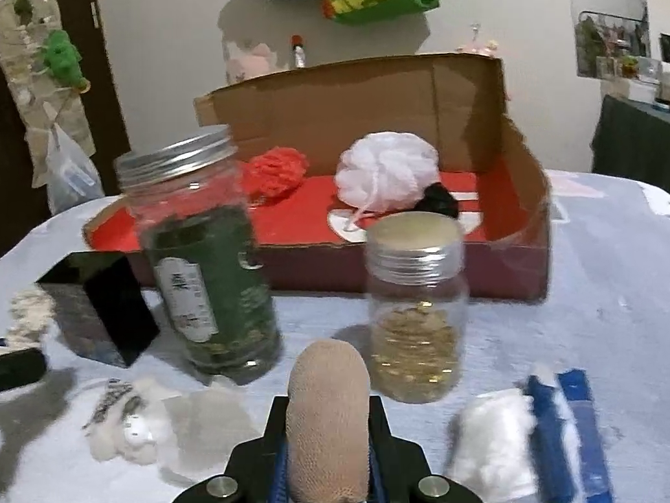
Prompt: Is the breadth of the green-filled jar smaller than 7 cm? (Y/N)
Response: Y

Prompt: I want to know how far the tan knitted roll at pixel (329,432) is from the white wad at pixel (496,445).
Response: 7.4 cm

Prompt: What depth would a depth sensor at the camera report for the tan knitted roll?
Response: 9.1 cm

Prompt: how far away is the white wad from the camera in this shot
Response: 12.9 cm

